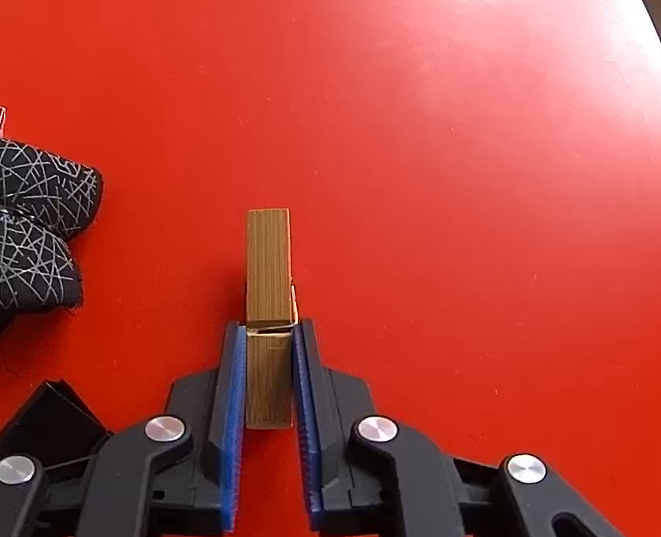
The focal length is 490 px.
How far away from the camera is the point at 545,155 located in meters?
0.16

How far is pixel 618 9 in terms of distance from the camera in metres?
0.20

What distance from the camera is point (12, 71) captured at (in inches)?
6.52

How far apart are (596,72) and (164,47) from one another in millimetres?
185

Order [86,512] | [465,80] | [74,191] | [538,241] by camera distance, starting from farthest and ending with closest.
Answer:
[465,80] > [538,241] > [74,191] > [86,512]

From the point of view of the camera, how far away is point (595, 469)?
0.12 meters

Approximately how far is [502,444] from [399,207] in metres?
0.08

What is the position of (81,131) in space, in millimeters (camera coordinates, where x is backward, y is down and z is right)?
(-155, -49, -90)

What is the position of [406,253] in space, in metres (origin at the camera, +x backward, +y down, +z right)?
(-0.144, -0.004, 0.023)

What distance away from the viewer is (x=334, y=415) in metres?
0.09

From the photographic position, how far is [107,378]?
0.409 ft

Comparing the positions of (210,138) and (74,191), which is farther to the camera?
(210,138)

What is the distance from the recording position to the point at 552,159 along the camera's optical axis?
16.0cm

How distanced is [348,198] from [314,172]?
1.4 cm

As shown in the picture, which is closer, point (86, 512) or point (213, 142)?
point (86, 512)

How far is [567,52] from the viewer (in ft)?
0.60

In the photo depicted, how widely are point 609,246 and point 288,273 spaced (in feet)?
0.36

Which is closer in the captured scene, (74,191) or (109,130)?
(74,191)

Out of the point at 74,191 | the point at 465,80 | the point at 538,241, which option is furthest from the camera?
the point at 465,80

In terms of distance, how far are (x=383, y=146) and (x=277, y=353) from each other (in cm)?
7.9

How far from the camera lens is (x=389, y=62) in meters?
0.17

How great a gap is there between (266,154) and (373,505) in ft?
0.38

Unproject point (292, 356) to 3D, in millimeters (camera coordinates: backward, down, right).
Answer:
(-116, 21, -9)
